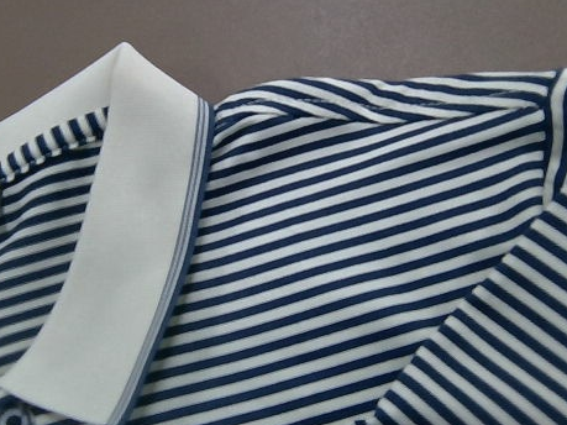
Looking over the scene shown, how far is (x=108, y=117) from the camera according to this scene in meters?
0.202

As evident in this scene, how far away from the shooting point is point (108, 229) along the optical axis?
0.193 meters

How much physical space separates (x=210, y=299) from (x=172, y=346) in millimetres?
19

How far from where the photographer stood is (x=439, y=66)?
208mm

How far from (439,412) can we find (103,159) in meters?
0.135

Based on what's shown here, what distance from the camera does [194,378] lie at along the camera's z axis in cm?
17.9

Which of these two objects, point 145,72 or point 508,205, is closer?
point 508,205

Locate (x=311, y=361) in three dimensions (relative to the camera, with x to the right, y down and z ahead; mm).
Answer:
(9, 46, 177)

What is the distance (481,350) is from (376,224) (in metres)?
0.048

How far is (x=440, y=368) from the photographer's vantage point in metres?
0.169

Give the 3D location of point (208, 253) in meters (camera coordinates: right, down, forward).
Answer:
(-0.025, 0.014, 0.191)

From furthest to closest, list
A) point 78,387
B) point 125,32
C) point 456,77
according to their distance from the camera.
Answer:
point 125,32, point 456,77, point 78,387

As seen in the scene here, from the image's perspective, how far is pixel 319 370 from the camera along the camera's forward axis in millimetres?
176

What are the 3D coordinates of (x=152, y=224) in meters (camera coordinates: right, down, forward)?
(-0.044, 0.004, 0.191)

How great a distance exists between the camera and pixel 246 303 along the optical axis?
0.184 metres

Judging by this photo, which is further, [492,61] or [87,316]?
[492,61]

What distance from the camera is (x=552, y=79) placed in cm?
18.8

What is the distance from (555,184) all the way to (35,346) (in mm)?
174

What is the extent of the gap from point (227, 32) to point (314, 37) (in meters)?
0.034

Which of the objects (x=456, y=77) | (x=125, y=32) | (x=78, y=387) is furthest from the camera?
(x=125, y=32)

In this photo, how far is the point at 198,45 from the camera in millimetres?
223

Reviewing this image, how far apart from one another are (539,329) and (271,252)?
0.267 feet
